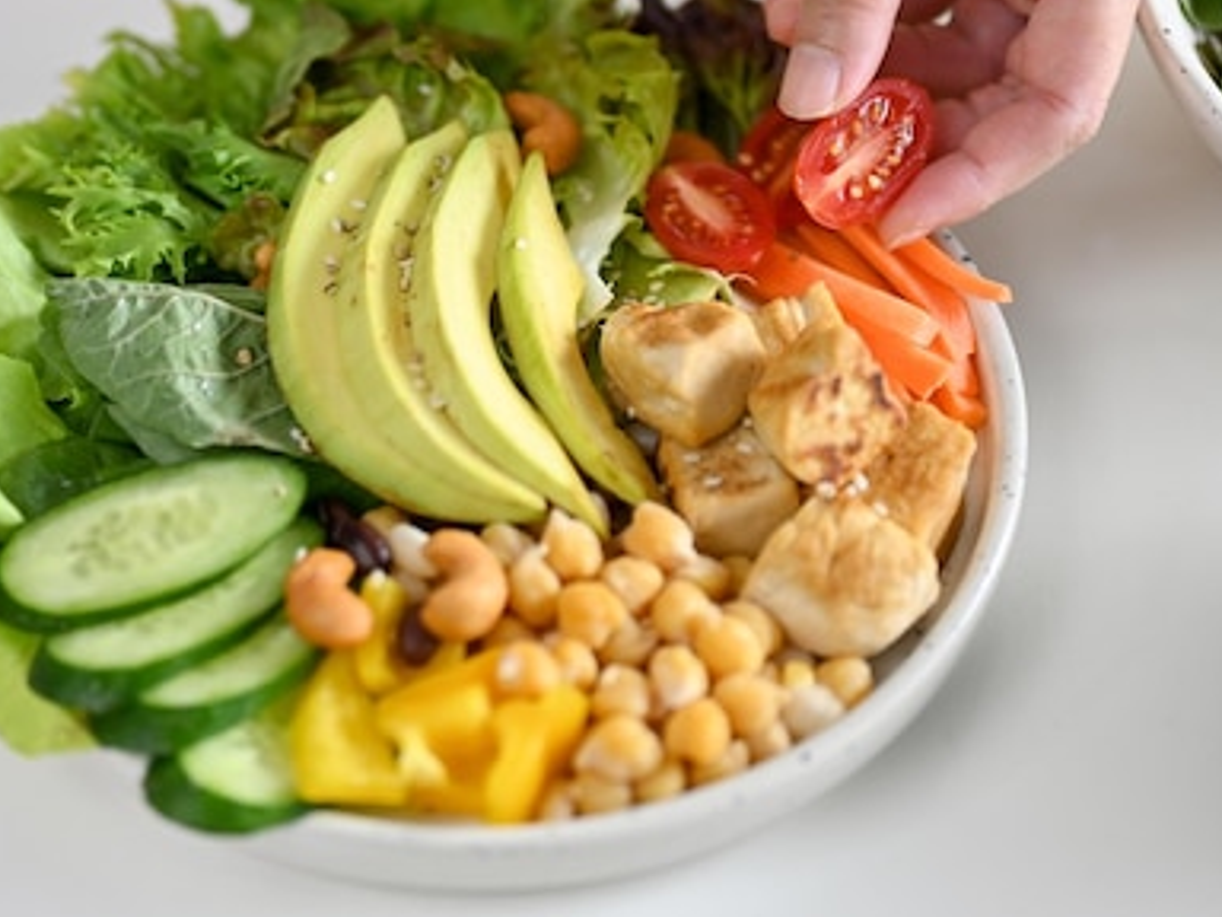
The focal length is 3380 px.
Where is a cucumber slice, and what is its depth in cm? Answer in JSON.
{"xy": [141, 539], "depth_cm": 70.7}
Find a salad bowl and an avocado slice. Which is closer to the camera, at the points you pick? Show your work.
Salad bowl: at (736, 794), depth ~ 67.0 cm
Avocado slice: at (326, 351), depth ~ 74.9 cm
Compare the depths: 67.0 < 74.9
Closer to the camera: salad bowl
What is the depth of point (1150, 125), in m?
0.866
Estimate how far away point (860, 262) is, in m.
0.787
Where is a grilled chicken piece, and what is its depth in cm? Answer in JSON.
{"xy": [822, 393], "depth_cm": 71.2}
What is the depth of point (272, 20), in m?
0.878
